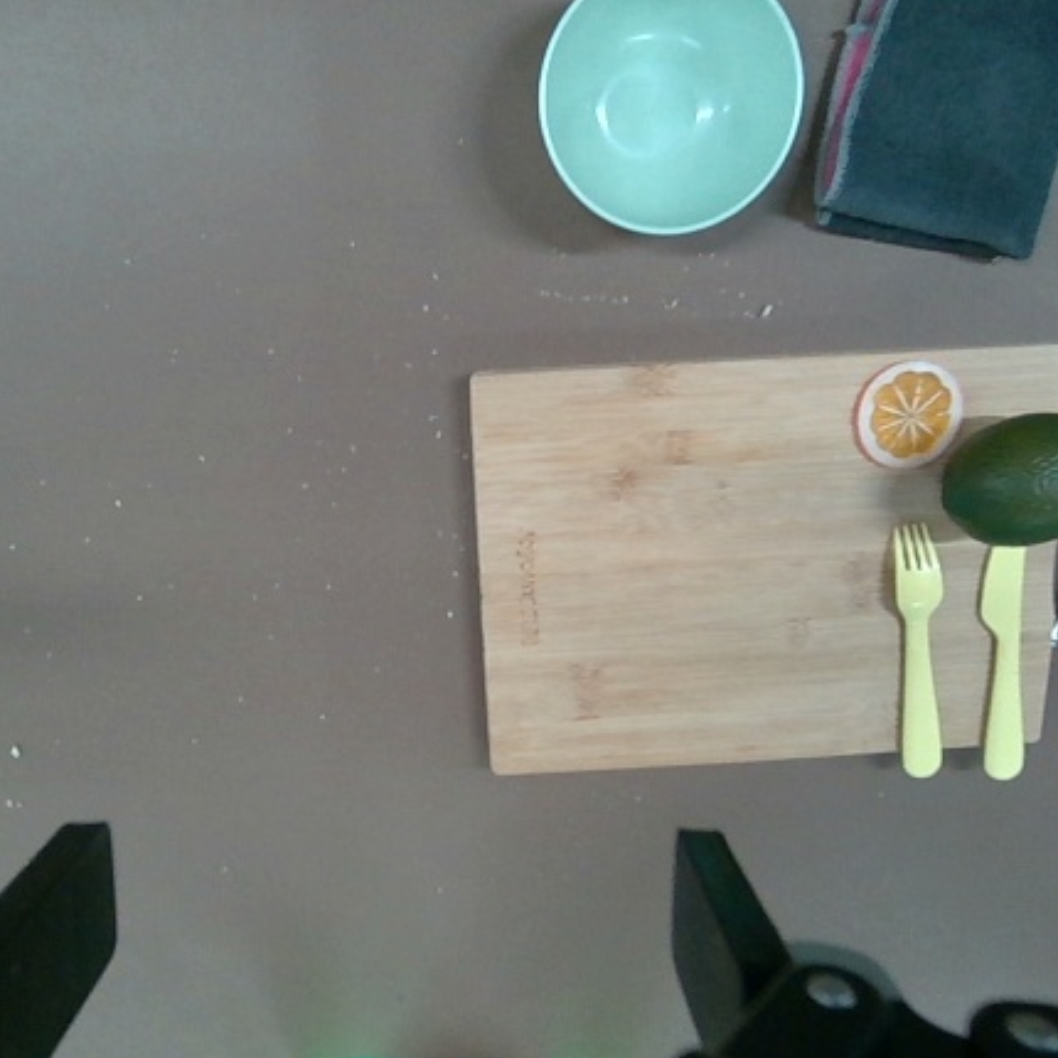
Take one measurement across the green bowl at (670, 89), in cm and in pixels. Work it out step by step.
True span ≈ 12.0 cm
Edges: (537, 93), (803, 93)
Span in the image = 803 - 537 = 266 px
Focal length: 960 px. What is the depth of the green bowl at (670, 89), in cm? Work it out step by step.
Depth = focal length * true span / span in the image = 960 * 12.0 / 266 = 43.3 cm
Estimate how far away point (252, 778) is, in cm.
57.7
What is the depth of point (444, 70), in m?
0.47
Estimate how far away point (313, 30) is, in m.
0.47
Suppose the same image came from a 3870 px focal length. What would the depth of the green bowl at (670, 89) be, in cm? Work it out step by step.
Depth = focal length * true span / span in the image = 3870 * 12.0 / 266 = 174.6 cm
